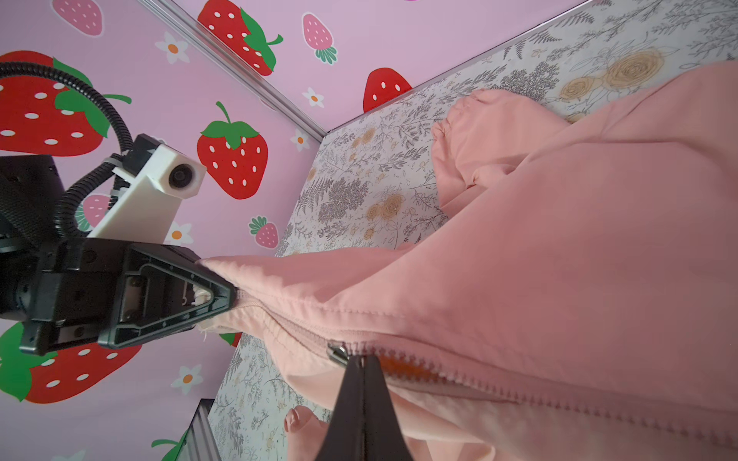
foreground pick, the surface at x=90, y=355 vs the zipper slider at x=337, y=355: zipper slider at x=337, y=355
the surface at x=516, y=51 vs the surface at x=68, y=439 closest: surface at x=516, y=51
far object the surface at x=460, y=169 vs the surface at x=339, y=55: surface at x=339, y=55
